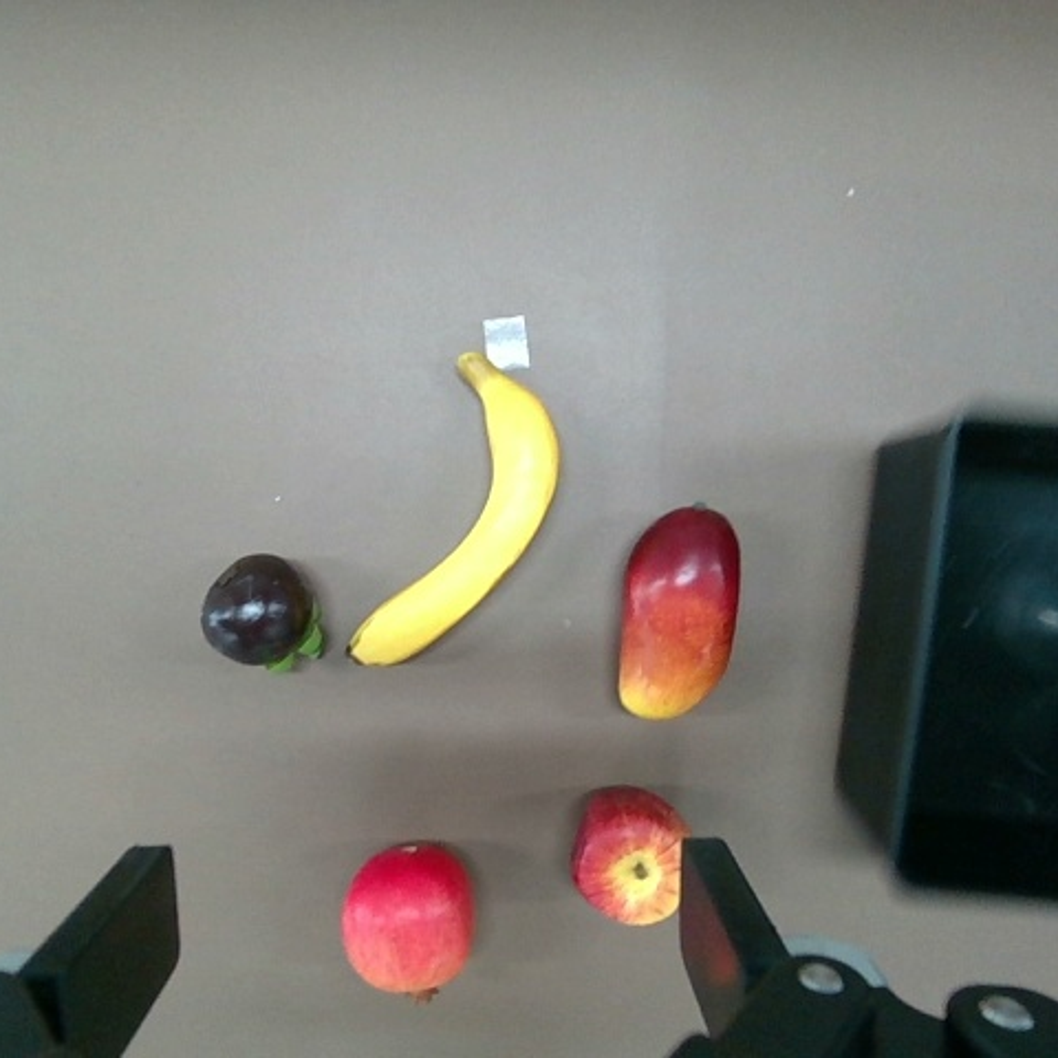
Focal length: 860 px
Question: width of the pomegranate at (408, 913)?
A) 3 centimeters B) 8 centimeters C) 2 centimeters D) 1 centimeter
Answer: B

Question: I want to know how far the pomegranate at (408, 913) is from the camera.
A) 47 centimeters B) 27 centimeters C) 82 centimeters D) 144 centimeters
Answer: A

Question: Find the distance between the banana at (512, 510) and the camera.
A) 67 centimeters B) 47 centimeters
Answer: B

